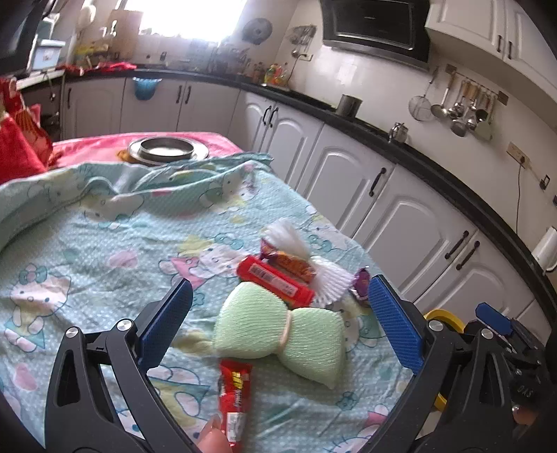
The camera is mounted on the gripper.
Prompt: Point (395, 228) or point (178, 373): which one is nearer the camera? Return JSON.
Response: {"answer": "point (178, 373)"}

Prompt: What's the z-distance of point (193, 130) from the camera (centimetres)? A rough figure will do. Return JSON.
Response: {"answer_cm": 133}

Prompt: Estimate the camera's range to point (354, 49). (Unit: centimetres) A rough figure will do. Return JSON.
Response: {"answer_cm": 112}

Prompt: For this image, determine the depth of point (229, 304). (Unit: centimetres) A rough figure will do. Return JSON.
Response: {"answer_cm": 19}

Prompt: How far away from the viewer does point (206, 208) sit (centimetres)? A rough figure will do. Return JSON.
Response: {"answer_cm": 33}

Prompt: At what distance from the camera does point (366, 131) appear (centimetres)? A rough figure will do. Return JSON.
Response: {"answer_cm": 75}

